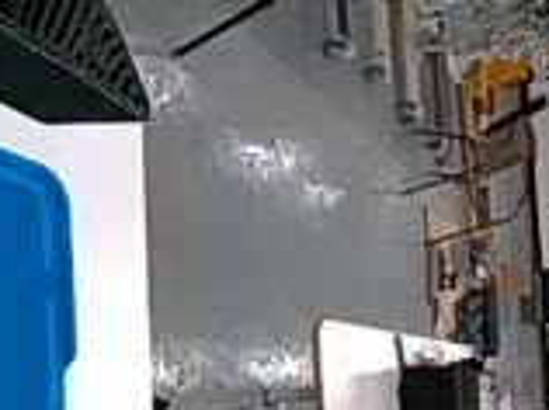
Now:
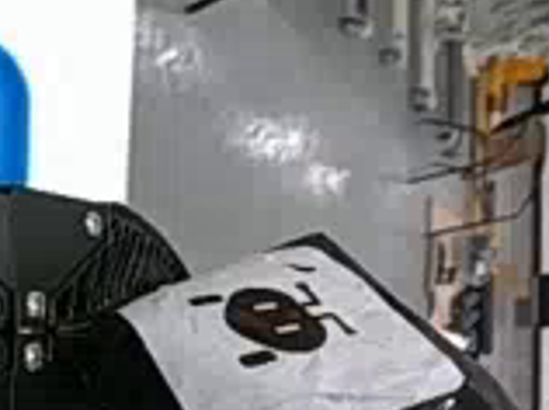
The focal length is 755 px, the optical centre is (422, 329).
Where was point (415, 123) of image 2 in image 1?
[404, 135]
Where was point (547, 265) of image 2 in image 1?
[548, 261]
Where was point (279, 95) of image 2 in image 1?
[271, 125]
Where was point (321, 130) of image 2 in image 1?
[314, 152]
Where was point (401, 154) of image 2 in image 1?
[393, 168]
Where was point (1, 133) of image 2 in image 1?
[48, 238]
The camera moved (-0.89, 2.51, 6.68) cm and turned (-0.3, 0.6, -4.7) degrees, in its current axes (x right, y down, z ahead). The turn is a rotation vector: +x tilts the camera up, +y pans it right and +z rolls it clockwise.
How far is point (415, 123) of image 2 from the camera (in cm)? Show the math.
In image 1: (404, 135)
Lens distortion: small
Without the rotation = (404, 135) rotated by (0.3, -0.6, 4.7) degrees = (412, 130)
Shift in y = 130 − 123 = 7 px, too small to triangulate
Depth ≈ 425.6 cm
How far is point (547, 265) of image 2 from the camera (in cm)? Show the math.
In image 1: (548, 261)
Lens distortion: small
Without the rotation = (548, 261) rotated by (0.3, -0.6, 4.7) degrees = (545, 267)
Shift in x = 545 − 547 = -2 px, too small to triangulate
Depth ≈ 862.6 cm
